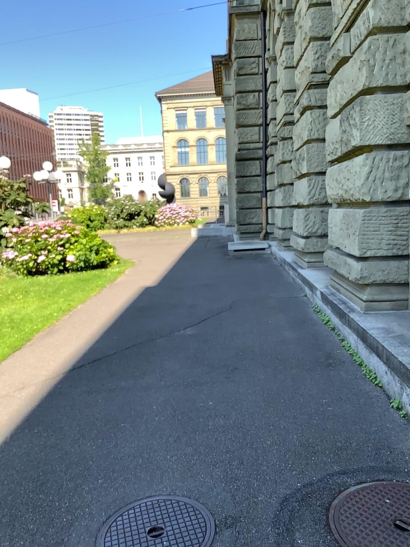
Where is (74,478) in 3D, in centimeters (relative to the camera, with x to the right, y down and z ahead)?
(-73, 119, 259)

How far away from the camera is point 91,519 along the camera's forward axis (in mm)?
2262

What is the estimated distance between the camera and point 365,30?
14.4 ft

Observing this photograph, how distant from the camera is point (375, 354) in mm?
3711

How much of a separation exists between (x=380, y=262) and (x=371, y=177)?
81 cm

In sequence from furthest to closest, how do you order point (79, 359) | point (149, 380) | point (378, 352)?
1. point (79, 359)
2. point (149, 380)
3. point (378, 352)

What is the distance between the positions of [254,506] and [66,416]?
1.67 metres

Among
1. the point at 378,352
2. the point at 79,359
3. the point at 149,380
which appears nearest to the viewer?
the point at 378,352

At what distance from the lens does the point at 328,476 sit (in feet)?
8.02

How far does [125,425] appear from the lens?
3.18 m

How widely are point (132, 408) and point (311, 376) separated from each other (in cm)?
150

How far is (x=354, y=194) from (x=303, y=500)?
3172 mm

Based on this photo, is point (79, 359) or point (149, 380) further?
point (79, 359)

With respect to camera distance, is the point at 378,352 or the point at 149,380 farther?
the point at 149,380

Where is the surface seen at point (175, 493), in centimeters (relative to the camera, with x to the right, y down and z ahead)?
(-15, 119, 241)

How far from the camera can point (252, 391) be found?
3.63 metres

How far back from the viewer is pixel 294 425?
3031 millimetres

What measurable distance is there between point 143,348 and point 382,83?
346cm

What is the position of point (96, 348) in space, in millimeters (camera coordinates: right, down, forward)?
(-1165, 871, 4938)

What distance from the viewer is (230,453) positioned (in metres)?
2.75

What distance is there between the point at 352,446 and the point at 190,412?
3.78 feet

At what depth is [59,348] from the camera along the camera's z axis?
4.94 metres
